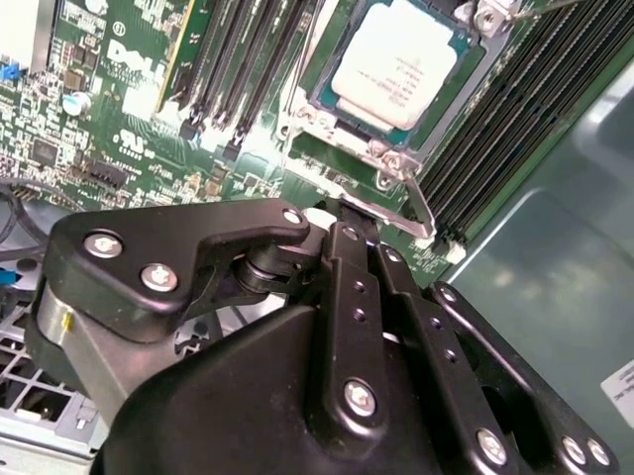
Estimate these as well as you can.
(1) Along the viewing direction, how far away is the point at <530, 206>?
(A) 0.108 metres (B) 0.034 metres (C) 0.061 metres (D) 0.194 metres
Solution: (D) 0.194 metres
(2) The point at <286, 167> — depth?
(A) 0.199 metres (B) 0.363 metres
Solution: (A) 0.199 metres
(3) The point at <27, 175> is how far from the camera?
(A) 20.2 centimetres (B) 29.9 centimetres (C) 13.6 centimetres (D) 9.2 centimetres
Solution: (A) 20.2 centimetres
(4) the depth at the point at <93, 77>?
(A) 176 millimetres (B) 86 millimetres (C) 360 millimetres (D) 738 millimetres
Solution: (A) 176 millimetres
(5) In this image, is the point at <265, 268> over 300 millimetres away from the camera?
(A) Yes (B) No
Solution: (B) No
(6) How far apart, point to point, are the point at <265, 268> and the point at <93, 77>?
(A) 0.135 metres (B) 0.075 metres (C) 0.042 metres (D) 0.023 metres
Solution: (A) 0.135 metres
